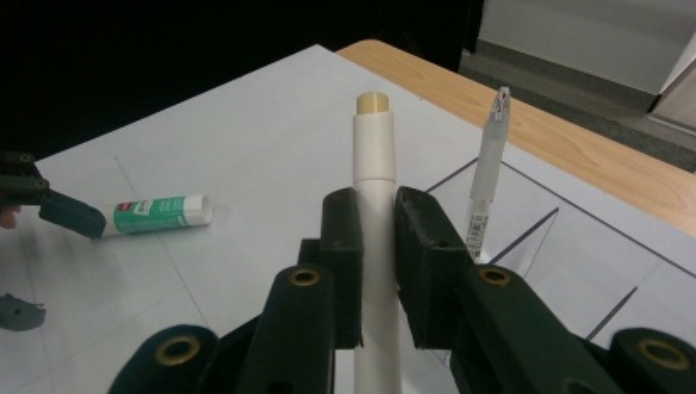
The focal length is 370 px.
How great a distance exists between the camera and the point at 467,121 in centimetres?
40.6

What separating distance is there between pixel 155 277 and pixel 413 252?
25.2cm

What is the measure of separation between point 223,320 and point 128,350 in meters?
0.062

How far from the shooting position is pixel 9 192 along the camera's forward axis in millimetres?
228

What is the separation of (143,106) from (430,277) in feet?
2.874

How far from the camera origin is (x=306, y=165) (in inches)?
13.53

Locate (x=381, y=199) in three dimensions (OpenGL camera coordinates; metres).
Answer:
(0.009, -0.001, -0.096)

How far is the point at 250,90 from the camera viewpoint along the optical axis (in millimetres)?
440

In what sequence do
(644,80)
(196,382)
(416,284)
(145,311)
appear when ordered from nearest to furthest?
(196,382)
(416,284)
(145,311)
(644,80)

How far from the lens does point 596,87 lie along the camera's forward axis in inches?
54.89

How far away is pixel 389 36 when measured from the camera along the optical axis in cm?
137.6

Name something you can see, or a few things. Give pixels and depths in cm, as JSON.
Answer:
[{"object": "pen", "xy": [488, 177], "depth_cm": 18.1}]

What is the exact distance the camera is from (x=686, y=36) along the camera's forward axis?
3.776 ft

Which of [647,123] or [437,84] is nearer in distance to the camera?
[437,84]

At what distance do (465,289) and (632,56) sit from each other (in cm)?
161.5

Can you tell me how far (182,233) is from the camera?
298mm

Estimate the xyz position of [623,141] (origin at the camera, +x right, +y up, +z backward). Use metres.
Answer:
(0.928, 0.185, -1.243)

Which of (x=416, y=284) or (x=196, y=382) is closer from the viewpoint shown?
(x=196, y=382)
